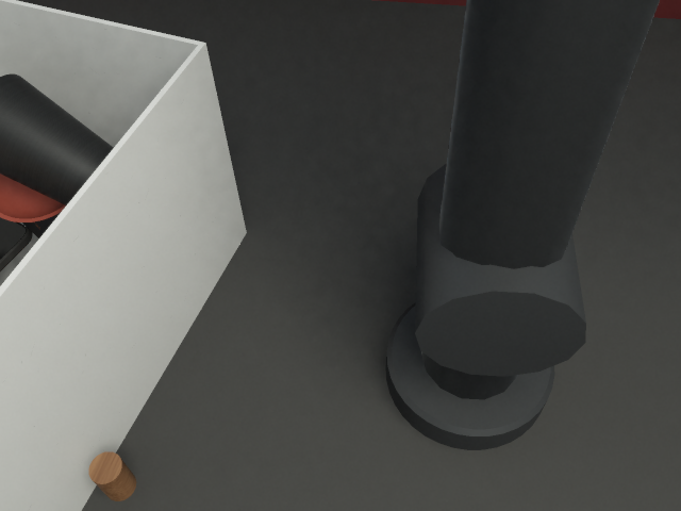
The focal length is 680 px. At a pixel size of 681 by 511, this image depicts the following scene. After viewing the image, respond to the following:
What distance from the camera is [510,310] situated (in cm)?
38.6

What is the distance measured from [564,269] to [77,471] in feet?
1.194

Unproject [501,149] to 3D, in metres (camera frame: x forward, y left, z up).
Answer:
(0.316, -0.075, 0.049)

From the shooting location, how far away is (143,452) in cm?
53.4

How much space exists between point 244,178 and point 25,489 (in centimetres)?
37.6

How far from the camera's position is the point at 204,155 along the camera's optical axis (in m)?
0.538

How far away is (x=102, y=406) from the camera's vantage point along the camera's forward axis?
0.495m

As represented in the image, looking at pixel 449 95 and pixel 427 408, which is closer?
pixel 427 408

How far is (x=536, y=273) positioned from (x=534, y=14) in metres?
0.163

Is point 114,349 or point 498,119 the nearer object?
point 498,119

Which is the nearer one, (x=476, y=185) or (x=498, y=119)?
(x=498, y=119)

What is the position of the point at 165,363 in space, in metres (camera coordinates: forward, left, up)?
(0.575, 0.149, -0.092)

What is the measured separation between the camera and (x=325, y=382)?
567 mm

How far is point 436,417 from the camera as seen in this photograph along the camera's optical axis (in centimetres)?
50.9

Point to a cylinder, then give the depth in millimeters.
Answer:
(112, 476), 483 millimeters

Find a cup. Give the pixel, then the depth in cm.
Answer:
(30, 138), 43.8 cm

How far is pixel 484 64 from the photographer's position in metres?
0.291

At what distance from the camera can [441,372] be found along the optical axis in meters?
0.507

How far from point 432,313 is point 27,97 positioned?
30.1cm
